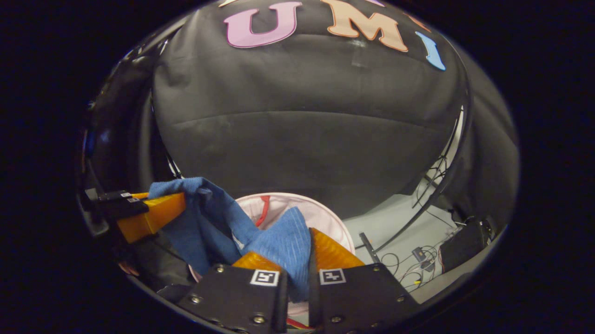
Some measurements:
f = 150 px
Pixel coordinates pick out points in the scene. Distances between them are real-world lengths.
Determine the distance from point (386, 111) to point (376, 216). Reply in plain English. 34 inches or so.
Give me the range from the camera to point (414, 108). Reply in plain English. Maybe 16 inches.
Where along the depth axis is point (338, 167), counting from the camera? Reply in plain English. 21 inches.
Of point (376, 216) and point (335, 169), which sits deeper in the scene? Reply in plain English. Point (376, 216).
